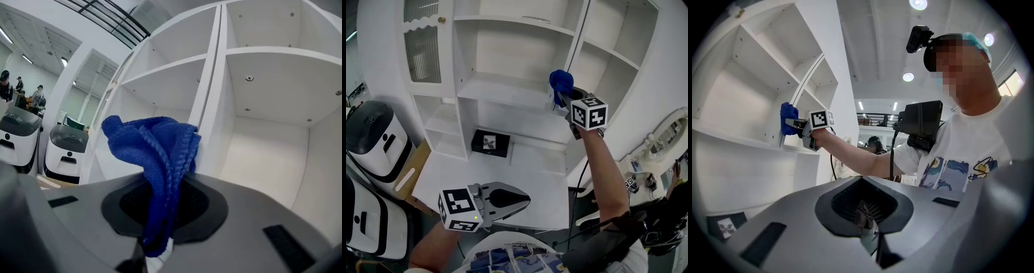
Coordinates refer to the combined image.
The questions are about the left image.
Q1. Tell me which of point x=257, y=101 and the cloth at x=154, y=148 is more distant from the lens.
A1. point x=257, y=101

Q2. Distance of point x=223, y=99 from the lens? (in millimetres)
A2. 121 millimetres

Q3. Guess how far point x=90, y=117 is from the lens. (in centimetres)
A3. 449.7 centimetres

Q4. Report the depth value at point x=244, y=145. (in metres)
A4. 0.266 metres

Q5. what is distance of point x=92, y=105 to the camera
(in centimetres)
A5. 441.9 centimetres

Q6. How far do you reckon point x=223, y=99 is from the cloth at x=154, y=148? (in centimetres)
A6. 11.6 centimetres

